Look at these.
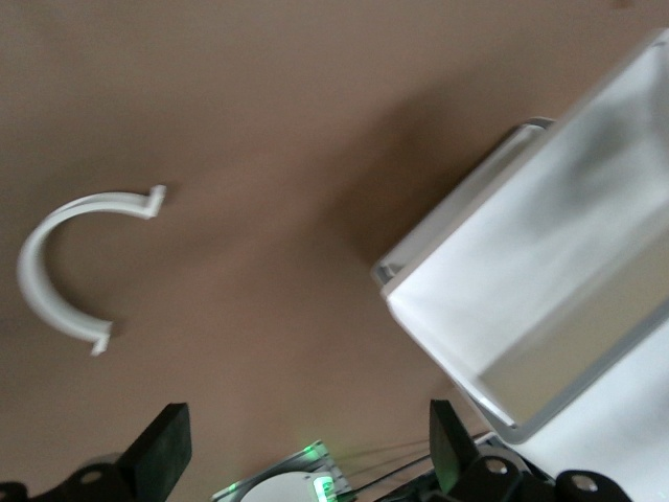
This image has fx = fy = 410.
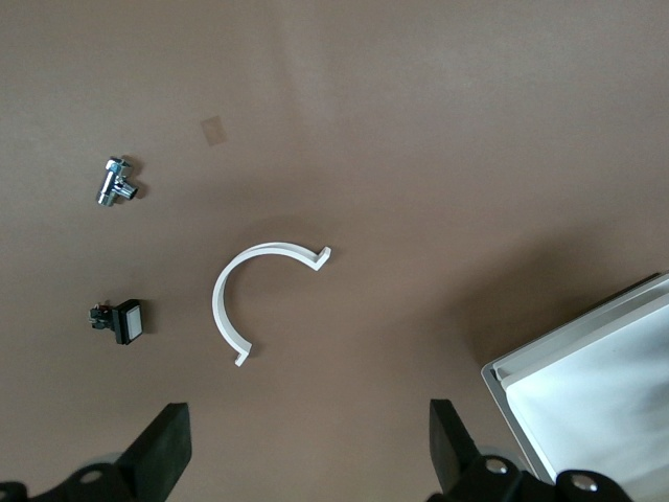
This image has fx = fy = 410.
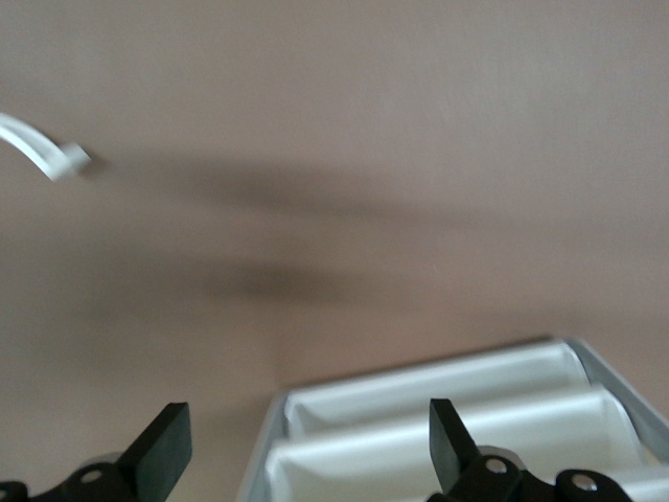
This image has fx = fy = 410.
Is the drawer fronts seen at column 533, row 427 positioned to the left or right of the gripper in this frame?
Right
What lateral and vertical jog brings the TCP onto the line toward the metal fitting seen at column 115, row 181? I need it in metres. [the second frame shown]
Left by 0.248 m and up by 0.121 m
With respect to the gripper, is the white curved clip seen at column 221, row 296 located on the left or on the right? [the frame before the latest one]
Left
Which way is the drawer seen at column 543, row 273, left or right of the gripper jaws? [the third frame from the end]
Right
